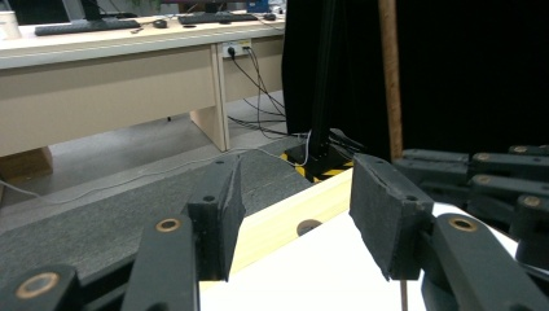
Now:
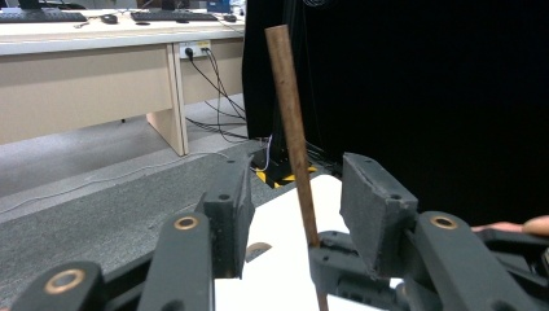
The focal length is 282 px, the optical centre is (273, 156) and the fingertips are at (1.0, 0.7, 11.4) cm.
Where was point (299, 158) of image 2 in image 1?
[393, 79]
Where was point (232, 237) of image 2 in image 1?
[354, 130]
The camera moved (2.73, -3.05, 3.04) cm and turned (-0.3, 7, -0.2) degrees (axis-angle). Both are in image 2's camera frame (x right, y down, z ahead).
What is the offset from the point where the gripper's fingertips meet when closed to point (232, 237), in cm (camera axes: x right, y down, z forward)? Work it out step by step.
Match in image 1: (354, 130)
Lens distortion: small
Corrected for the turn = (354, 130) rotated by (0.3, -7, 0.2) degrees = (318, 129)
Disparity in y = 129 - 237 = -108 px
Pixels from centre = 129 - 156 = -27 px
Depth = (focal length * move down - pixels from centre * move ahead) / disparity = (282 * (-3.05) - (-27) * 3.04) / (-108) = (-860.1 - (-82.08)) / (-108) = -778.02 / (-108) = 7.2 cm
Right of the camera = (x - centre x) * depth / focal length = (232 - 273) * 7.2 / 282 = -1.0 cm
Down from the camera = (y - centre y) * depth / focal length = (237 - 156) * 7.2 / 282 = 2.1 cm
From the fingertips = (right, down, depth) - fingertips = (-1.0, 2.1, 7.2) - (1.0, 0.7, 11.4) = (-2.0, 1.4, -4.2) cm
Between the fingers? maybe
